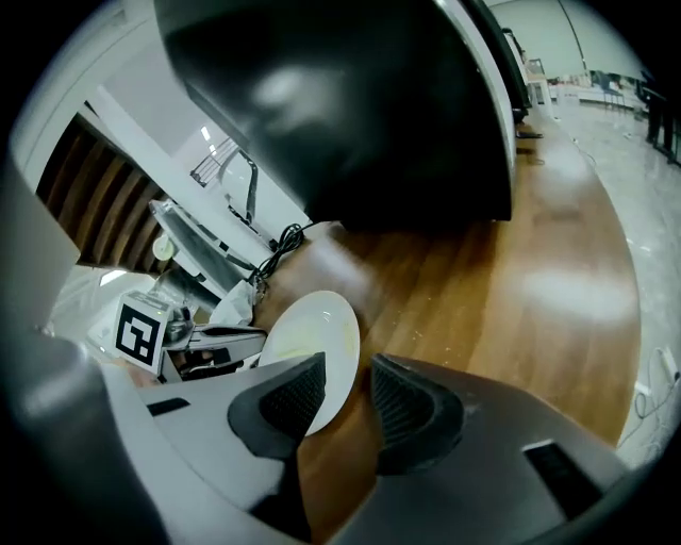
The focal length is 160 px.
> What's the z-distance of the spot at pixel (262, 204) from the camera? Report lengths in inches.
It's roughly 52in from the lens.
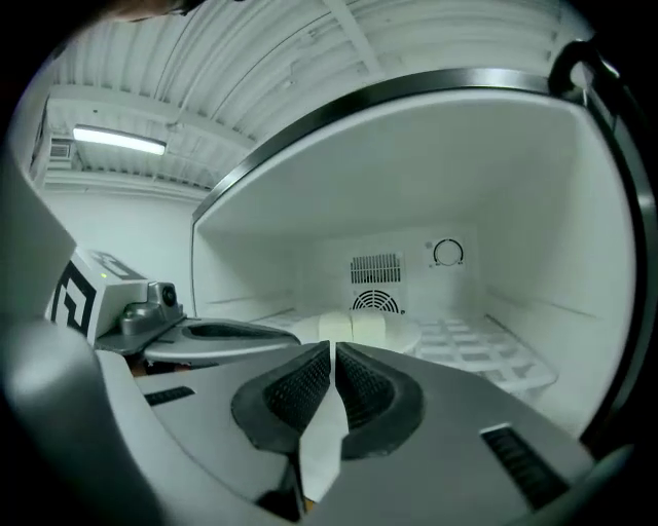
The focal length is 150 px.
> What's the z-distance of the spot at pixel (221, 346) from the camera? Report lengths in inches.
It's roughly 3in from the lens.
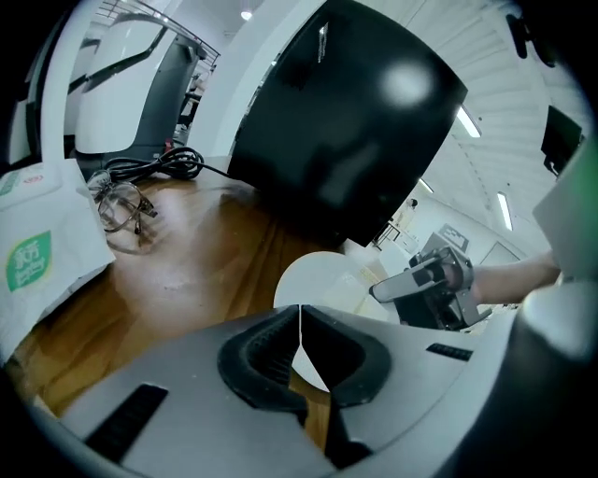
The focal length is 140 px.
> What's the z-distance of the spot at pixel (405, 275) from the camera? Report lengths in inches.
It's roughly 6in from the lens.
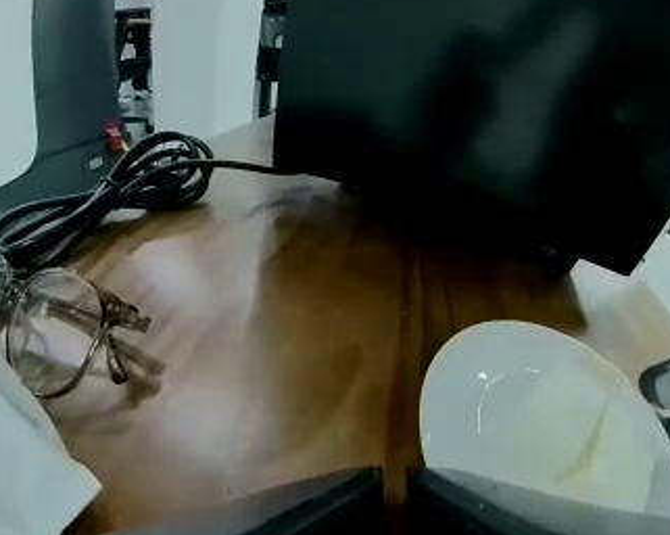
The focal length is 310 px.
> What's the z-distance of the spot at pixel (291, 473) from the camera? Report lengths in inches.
It's roughly 4in from the lens.
